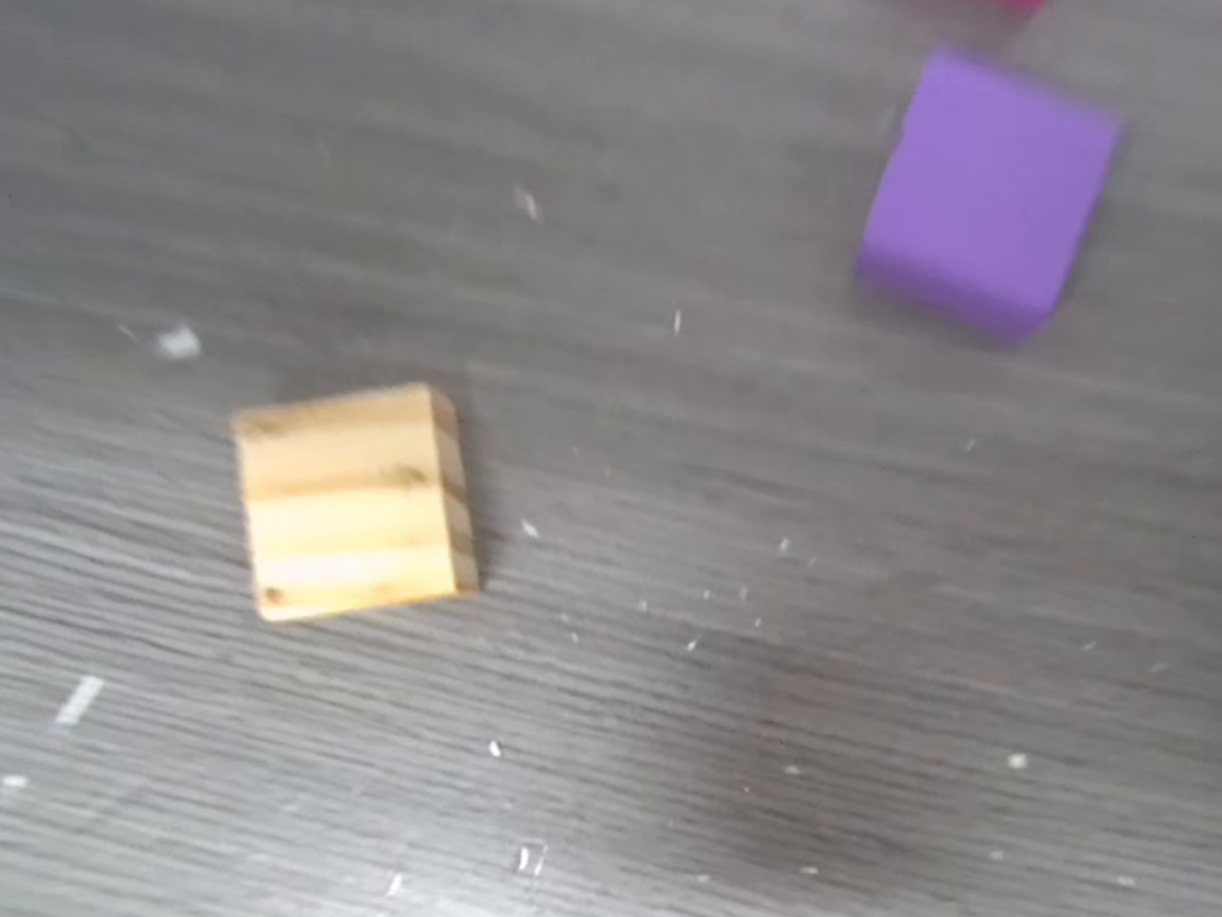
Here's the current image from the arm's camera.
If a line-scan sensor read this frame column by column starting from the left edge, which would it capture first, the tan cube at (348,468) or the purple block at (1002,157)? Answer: the tan cube
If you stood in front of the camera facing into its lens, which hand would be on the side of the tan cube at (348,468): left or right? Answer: right
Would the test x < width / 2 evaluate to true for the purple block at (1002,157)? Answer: no
